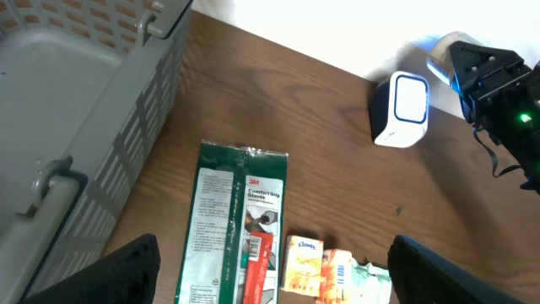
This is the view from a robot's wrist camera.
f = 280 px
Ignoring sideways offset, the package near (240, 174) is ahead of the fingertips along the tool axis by 12 inches.
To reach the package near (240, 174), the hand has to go left.
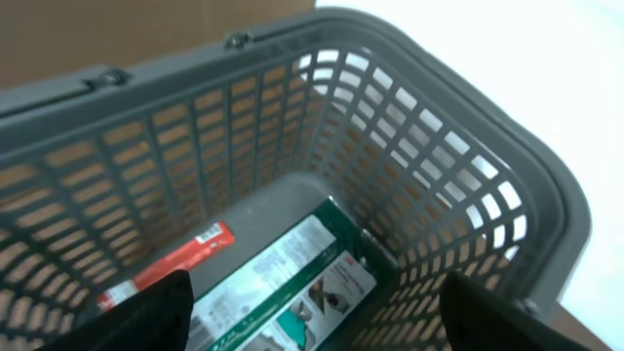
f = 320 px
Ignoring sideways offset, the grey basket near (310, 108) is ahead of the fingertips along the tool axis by 12 inches.
